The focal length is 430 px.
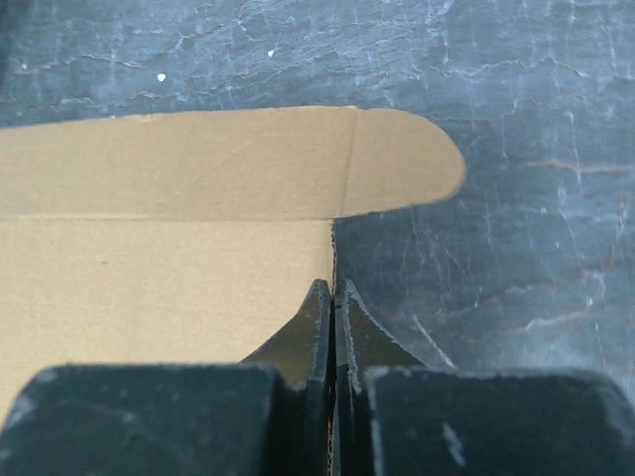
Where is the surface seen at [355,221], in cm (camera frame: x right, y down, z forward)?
(2.6, -1.1, 28.9)

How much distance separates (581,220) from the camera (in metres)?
0.243

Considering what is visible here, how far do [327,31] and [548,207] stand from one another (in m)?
0.194

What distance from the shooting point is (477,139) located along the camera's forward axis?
26.7 cm

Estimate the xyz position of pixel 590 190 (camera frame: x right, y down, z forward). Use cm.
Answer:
(16.1, -2.8, 24.3)

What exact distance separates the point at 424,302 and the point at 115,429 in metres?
0.254

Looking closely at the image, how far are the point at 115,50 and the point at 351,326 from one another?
14.78 inches

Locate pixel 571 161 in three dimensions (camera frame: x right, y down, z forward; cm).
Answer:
(15.2, -4.6, 24.8)

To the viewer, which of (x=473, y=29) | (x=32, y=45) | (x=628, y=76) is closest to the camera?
(x=628, y=76)

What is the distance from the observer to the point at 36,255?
8.75 inches

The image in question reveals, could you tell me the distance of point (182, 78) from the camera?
34.8cm

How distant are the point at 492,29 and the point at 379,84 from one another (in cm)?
7.9

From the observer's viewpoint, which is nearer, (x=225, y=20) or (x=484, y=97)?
(x=484, y=97)

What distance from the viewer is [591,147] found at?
245 mm

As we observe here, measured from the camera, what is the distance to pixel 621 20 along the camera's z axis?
245mm

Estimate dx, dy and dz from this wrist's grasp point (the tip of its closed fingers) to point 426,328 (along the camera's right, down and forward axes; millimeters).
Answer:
(63, 40, 119)

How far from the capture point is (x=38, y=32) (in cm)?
40.7

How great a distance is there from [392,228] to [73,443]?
259mm

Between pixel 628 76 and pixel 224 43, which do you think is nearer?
pixel 628 76

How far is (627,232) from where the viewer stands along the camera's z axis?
0.235 m

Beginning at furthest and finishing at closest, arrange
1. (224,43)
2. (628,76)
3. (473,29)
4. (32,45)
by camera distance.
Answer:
(32,45)
(224,43)
(473,29)
(628,76)

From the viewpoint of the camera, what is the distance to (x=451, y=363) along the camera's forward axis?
0.261 m

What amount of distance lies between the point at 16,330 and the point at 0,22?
14.10 inches

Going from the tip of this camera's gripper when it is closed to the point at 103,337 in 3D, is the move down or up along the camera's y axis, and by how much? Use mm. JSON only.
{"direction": "down", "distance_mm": 30}

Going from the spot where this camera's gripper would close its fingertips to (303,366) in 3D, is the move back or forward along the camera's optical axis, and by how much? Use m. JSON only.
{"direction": "back", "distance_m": 0.072}

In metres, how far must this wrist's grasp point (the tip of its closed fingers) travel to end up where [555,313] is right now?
0.166

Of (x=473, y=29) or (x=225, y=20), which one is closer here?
(x=473, y=29)
